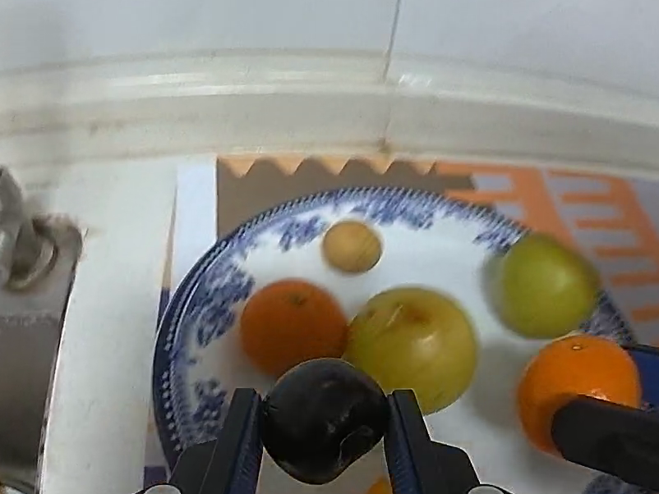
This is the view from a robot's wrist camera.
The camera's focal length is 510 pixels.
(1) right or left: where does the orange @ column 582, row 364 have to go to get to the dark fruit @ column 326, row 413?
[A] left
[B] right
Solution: [A] left
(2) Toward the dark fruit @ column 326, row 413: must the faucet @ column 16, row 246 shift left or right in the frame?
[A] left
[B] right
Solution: [B] right
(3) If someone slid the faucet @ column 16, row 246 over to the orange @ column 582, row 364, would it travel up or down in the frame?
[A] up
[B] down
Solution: [B] down
